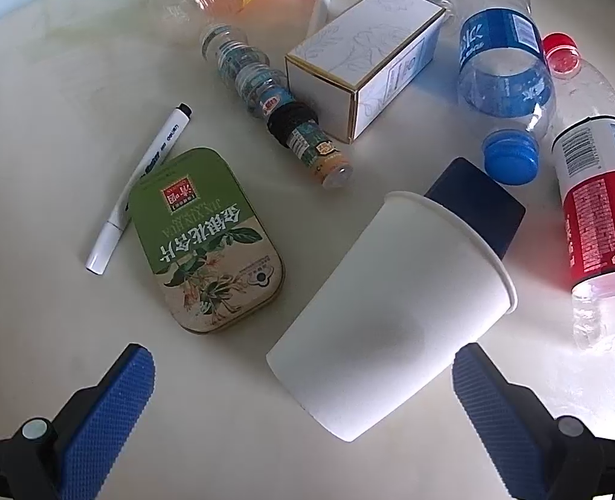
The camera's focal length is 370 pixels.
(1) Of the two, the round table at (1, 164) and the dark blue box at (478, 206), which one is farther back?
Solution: The round table.
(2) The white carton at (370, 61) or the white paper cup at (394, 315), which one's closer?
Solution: The white paper cup.
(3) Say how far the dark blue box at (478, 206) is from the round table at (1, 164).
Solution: 34.1 cm.
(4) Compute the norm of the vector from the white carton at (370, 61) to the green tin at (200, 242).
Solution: 12.7 cm.
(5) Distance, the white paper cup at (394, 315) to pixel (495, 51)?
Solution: 16.5 cm.
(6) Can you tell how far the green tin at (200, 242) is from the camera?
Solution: 17.4 cm.
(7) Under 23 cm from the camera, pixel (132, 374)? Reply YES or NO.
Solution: YES.
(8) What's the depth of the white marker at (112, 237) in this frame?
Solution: 19.4 cm.
